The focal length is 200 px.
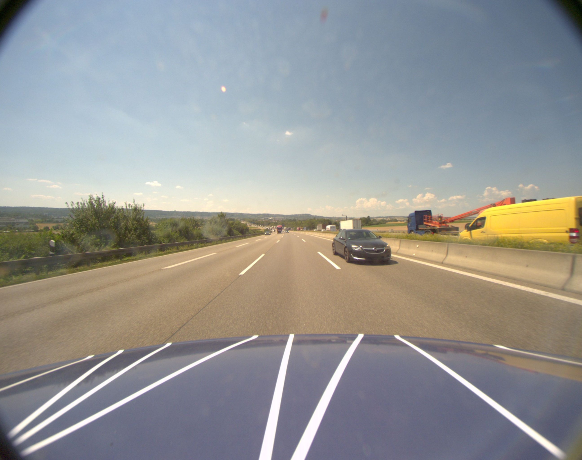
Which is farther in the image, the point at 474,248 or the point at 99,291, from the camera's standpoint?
the point at 474,248

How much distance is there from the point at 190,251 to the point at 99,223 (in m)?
6.73

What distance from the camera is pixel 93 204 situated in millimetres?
15369

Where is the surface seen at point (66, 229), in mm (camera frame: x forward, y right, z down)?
(14170, -15653, -220)

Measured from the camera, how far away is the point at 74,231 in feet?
48.9

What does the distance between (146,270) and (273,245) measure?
1367 cm

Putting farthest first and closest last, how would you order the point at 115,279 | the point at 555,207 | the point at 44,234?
the point at 44,234 → the point at 555,207 → the point at 115,279

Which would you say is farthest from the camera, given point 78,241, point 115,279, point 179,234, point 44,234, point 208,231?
point 208,231

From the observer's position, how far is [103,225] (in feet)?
49.6

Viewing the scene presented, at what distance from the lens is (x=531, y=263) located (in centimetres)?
518

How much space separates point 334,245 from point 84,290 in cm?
1057

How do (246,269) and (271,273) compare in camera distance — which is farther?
(246,269)

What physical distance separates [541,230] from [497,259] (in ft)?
17.4

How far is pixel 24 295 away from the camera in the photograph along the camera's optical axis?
6.02 meters

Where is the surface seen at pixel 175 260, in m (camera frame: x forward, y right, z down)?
(12.64, -7.18, 1.73)

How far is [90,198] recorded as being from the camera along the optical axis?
1532cm

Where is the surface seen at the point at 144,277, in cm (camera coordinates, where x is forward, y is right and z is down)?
(787, -569, 176)

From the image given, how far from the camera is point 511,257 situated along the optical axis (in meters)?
5.65

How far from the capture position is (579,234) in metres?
7.49

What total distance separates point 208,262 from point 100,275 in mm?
4468

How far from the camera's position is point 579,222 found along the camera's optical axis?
24.7 ft

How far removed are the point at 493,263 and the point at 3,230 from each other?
2106 cm

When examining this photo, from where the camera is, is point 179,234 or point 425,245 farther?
point 179,234
